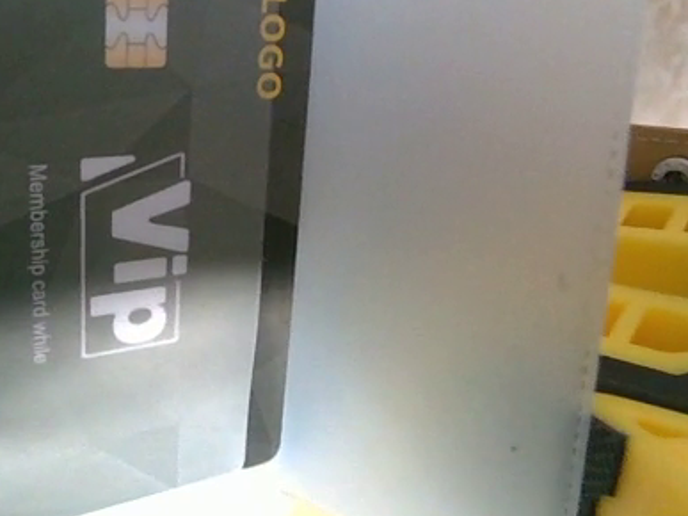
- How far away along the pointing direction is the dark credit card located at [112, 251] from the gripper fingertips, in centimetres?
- 1.4cm or so.
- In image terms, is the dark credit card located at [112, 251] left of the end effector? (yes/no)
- Yes
